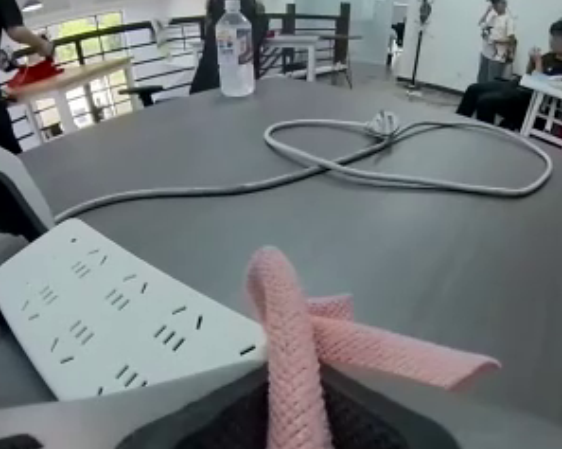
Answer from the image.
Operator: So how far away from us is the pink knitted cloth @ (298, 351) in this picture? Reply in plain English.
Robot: The depth is 0.091 metres.
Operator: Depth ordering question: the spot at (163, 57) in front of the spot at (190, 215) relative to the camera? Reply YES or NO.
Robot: NO
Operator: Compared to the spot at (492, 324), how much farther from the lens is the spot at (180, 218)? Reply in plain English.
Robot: Around 0.098 metres, I think.
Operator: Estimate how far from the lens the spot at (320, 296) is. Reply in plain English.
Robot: 0.179 metres or so.
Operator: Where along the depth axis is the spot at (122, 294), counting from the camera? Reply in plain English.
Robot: It's about 0.146 metres away.
